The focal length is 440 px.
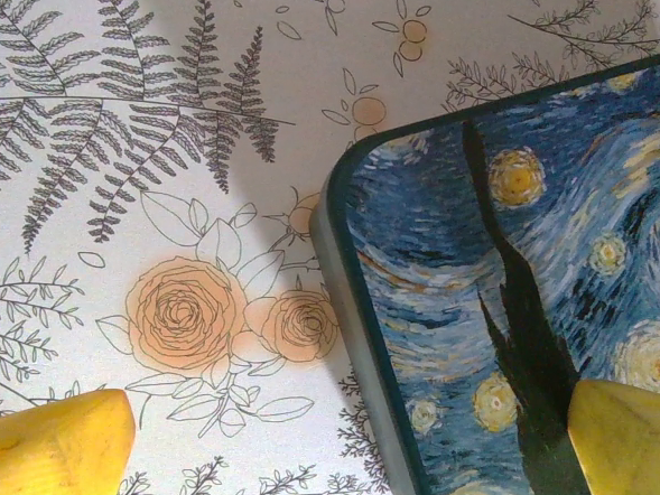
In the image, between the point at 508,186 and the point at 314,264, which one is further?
the point at 314,264

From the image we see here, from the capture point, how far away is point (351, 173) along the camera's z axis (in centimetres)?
9.0

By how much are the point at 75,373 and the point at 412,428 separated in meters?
0.118

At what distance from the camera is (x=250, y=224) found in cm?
15.7

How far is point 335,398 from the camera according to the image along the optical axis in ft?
0.525

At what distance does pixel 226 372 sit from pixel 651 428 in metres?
0.125

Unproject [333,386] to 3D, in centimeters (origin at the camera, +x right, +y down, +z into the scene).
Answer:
(0.1, 5.1, 16.0)

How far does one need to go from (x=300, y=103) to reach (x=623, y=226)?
4.39 inches

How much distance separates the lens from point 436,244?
3.59 inches

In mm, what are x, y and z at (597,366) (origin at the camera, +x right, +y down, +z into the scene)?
(59, 26, 94)

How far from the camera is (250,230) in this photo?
157mm

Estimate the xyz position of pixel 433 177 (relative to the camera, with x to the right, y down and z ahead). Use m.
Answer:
(0.022, -0.015, 0.091)

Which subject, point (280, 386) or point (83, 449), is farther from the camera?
point (280, 386)

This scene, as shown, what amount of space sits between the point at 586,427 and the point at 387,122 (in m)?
0.119

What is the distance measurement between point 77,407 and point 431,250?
0.248ft

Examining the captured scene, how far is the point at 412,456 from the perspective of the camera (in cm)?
9.4

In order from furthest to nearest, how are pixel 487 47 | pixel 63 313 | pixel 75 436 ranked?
1. pixel 487 47
2. pixel 63 313
3. pixel 75 436

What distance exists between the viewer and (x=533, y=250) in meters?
0.094

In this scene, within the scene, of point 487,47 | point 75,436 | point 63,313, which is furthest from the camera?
point 487,47

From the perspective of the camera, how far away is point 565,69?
0.176 metres

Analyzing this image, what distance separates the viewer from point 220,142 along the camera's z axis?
0.157 meters

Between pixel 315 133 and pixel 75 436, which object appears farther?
pixel 315 133

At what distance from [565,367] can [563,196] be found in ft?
0.124
